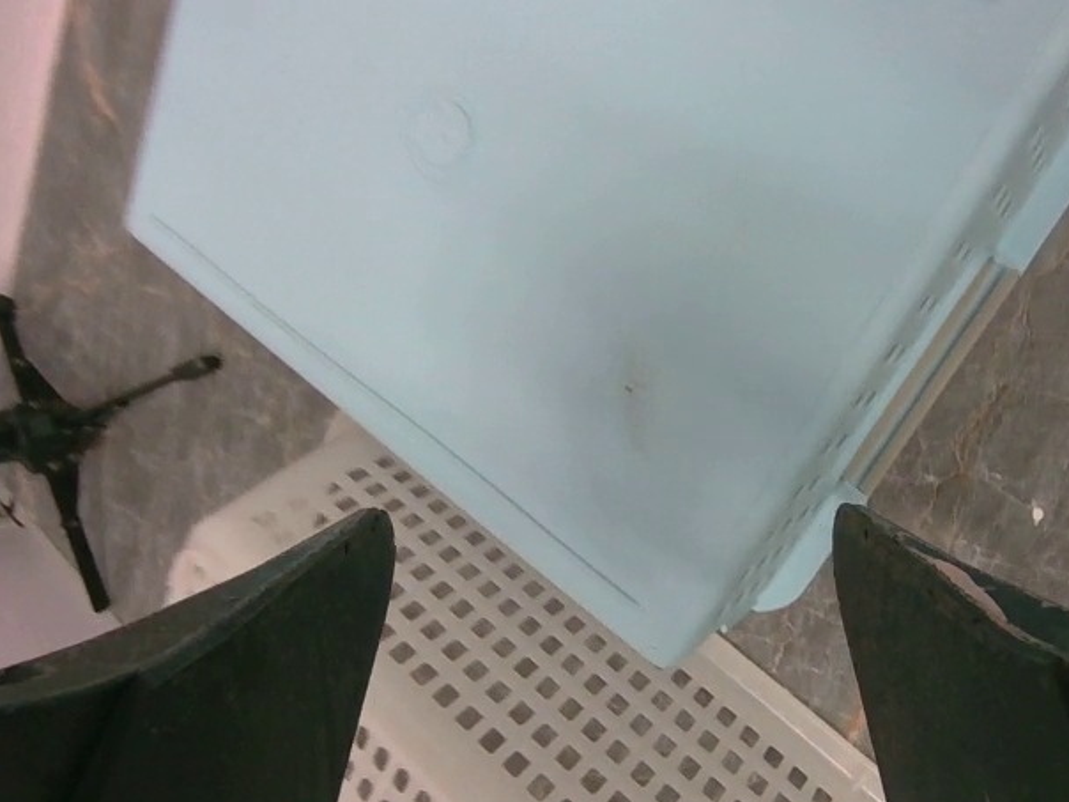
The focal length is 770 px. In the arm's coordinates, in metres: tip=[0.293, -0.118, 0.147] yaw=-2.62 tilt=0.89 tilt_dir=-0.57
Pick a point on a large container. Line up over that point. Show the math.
Large container: at (625, 238)
Going straight down, the gripper lands at: (705, 481)
Offset right in the picture ≈ -0.022 m
Offset up in the picture ≈ 0.060 m
Picture right, in the arm's axes = (cos(yaw), sin(yaw)) = (cos(-2.62), sin(-2.62)) = (-0.867, -0.498)
Picture up, in the arm's axes = (-sin(yaw), cos(yaw)) = (0.498, -0.867)
Move = offset right × picture right + offset up × picture up = -0.022 × (-0.867, -0.498) + 0.060 × (0.498, -0.867) = (0.049, -0.041) m
Target = tip + move = (0.293, -0.118) + (0.049, -0.041) = (0.342, -0.159) m
Length of the move = √(0.049² + (-0.041)²) = 0.064 m
Lined up before moving (within 0.02 m)? 0.064 ≥ 0.02, so no
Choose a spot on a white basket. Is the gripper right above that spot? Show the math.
White basket: at (542, 744)
Going straight down, the gripper lands at: (705, 481)
Offset right in the picture ≈ -0.062 m
Offset up in the picture ≈ -0.094 m
Picture right, in the arm's axes = (cos(yaw), sin(yaw)) = (cos(-2.62), sin(-2.62)) = (-0.867, -0.498)
Picture up, in the arm's axes = (-sin(yaw), cos(yaw)) = (0.498, -0.867)
Move = offset right × picture right + offset up × picture up = -0.062 × (-0.867, -0.498) + (-0.094) × (0.498, -0.867) = (0.007, 0.112) m
Target = tip + move = (0.293, -0.118) + (0.007, 0.112) = (0.300, -0.006) m
Length of the move = √(0.007² + 0.112²) = 0.112 m
Lined up (within 0.02 m)? 0.112 ≥ 0.02, so no
